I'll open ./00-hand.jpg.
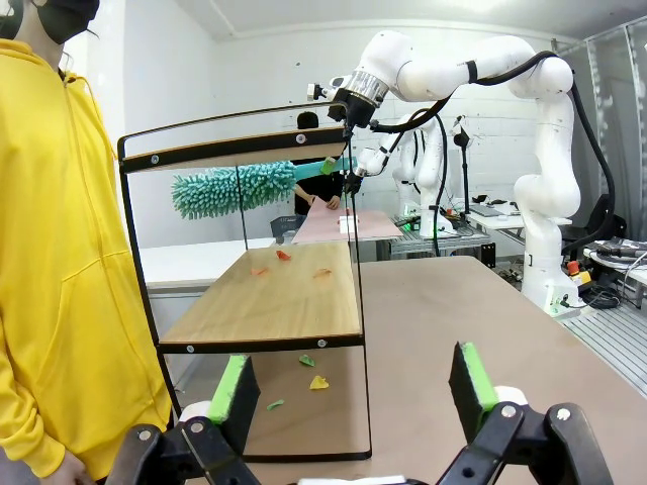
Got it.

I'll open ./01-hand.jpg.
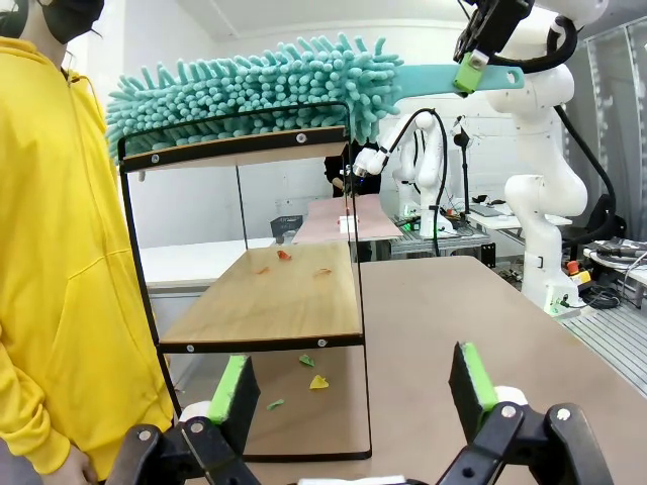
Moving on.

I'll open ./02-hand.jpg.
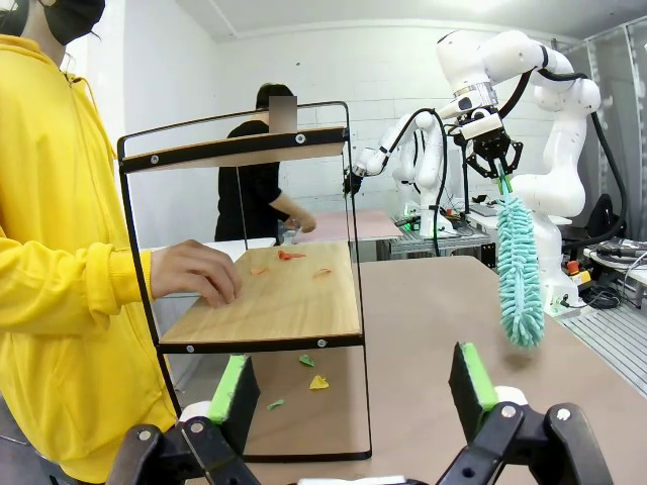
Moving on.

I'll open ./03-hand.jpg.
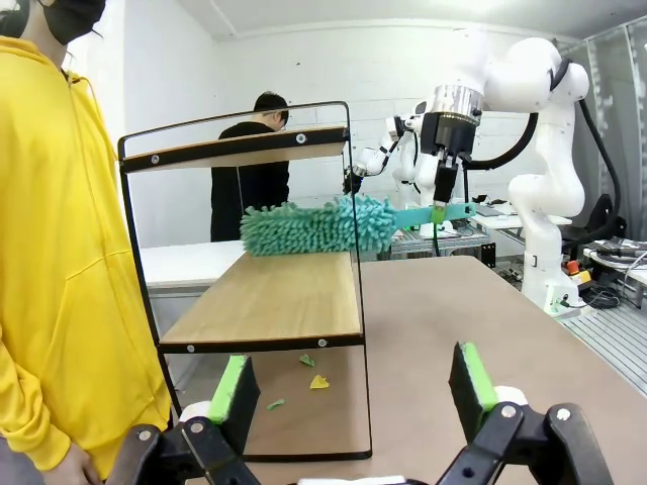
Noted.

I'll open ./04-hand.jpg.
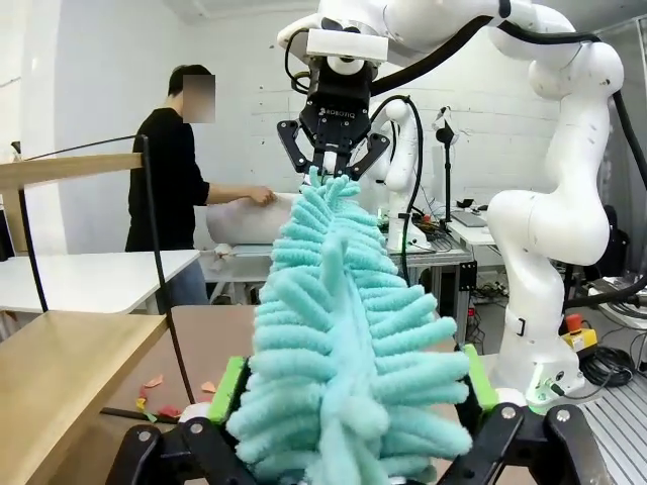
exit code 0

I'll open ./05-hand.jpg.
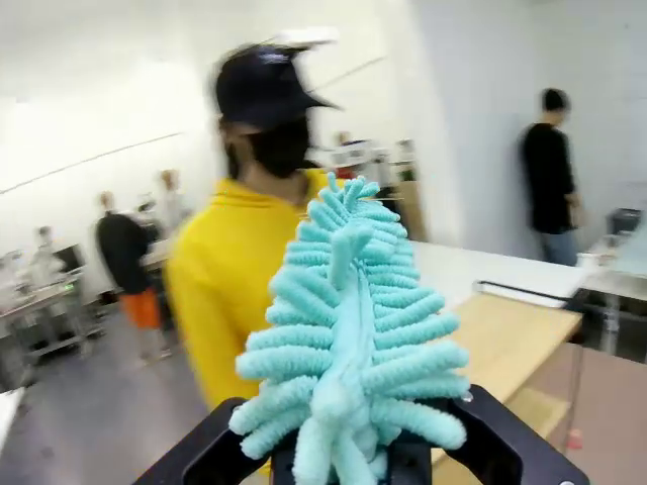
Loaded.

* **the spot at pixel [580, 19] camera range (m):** 2.09
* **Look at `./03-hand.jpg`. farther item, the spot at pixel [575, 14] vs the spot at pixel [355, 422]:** spot at pixel [575, 14]
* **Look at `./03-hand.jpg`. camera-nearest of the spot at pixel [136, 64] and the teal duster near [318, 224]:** teal duster near [318, 224]
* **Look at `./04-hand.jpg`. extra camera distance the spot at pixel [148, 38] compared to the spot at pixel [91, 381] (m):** 1.89
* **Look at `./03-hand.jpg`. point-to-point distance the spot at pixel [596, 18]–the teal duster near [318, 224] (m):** 3.80
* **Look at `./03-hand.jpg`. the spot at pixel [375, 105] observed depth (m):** 3.38
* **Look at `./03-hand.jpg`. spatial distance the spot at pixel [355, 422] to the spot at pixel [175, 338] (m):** 0.24
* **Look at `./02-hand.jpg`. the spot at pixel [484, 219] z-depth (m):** 2.15
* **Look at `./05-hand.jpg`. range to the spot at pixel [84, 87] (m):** 4.81
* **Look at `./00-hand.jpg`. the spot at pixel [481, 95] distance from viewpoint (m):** 3.31
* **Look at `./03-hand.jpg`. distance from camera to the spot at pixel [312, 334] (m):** 0.32
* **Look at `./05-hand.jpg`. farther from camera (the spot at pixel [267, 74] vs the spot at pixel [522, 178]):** spot at pixel [522, 178]
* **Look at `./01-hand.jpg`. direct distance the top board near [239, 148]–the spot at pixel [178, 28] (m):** 2.85
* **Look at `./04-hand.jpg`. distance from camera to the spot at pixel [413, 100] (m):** 3.02
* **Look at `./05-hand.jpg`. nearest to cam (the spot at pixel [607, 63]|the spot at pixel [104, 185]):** spot at pixel [607, 63]
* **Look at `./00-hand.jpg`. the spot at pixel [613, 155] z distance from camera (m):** 2.72
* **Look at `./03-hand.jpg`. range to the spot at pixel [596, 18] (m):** 2.23
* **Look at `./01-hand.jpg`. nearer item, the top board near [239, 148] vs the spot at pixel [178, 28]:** top board near [239, 148]
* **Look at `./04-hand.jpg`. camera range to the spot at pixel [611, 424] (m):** 0.48
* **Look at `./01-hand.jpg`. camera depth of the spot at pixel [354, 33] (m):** 3.20
